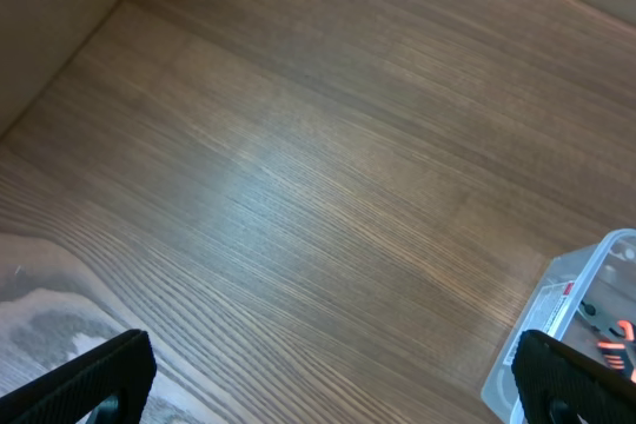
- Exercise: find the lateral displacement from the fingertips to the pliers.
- 27.1 cm to the right
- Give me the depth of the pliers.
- About 36.0 cm
